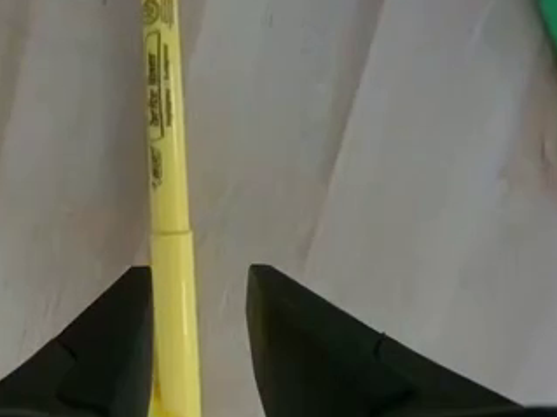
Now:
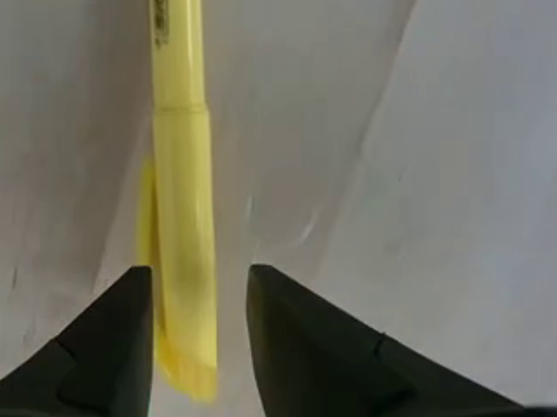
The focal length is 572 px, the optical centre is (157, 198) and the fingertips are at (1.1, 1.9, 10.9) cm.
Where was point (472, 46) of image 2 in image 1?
[386, 175]
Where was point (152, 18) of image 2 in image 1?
[150, 170]
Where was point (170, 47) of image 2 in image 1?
[163, 187]
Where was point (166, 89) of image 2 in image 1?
[160, 217]
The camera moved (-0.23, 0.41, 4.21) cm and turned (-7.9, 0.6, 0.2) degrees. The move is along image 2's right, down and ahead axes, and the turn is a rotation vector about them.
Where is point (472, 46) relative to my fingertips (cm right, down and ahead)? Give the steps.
Same point in image 1: (386, 175)
Lens distortion: small
Without the rotation = (386, 175) rotated by (7.9, -0.6, -0.2) degrees = (382, 95)
Parallax in x = 382 - 472 = -90 px
Pixels from centre = 382 - 157 = 225 px
Depth = (focal length × move right - pixels from centre × move ahead) / parallax = (572 × (-0.23) - 225 × 4.21) / (-90) = (-131.56 - 947.25) / (-90) = -1078.81 / (-90) = 12.0 cm
Right of the camera = (x - centre x) × depth / focal length = (472 - 157) × 12.0 / 572 = 6.6 cm
Down from the camera = (y - centre y) × depth / focal length = (46 - 198) × 12.0 / 572 = -3.2 cm
From the fingertips = (right, down, depth) - fingertips = (6.6, -3.2, 12.0) - (1.1, 1.9, 10.9) = (5.5, -5.1, 1.1) cm
Between the fingers? no
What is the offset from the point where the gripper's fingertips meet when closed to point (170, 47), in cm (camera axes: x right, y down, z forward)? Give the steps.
Same point in image 1: (163, 187)
Lens distortion: small
Without the rotation = (163, 187) rotated by (7.9, -0.6, -0.2) degrees = (157, 107)
Parallax in y = 107 - 47 = 60 px
Pixels from centre = 107 - 198 = -91 px
Depth = (focal length × move down - pixels from centre × move ahead) / parallax = (572 × 0.41 - (-91) × 4.21) / 60 = (234.52 - (-383.11)) / 60 = 617.63 / 60 = 10.3 cm
Right of the camera = (x - centre x) × depth / focal length = (170 - 157) × 10.3 / 572 = 0.2 cm
Down from the camera = (y - centre y) × depth / focal length = (47 - 198) × 10.3 / 572 = -2.7 cm
From the fingertips = (right, down, depth) - fingertips = (0.2, -2.7, 10.3) - (1.1, 1.9, 10.9) = (-0.9, -4.6, -0.6) cm
Between the fingers? no
